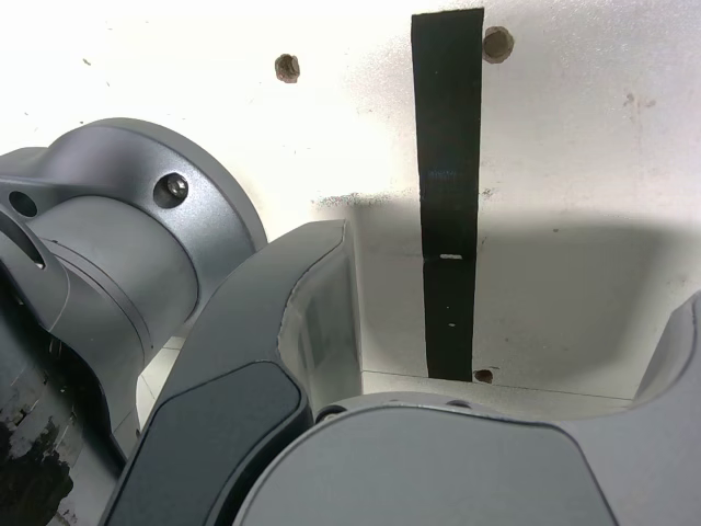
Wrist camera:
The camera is 140 millimetres above the tabletop.
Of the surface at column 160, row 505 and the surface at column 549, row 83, the surface at column 160, row 505 is higher.
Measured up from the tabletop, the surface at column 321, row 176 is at 0 millimetres.
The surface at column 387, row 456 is 109 millimetres above the tabletop.
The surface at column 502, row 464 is 107 millimetres above the tabletop.
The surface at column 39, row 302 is 79 millimetres above the tabletop.
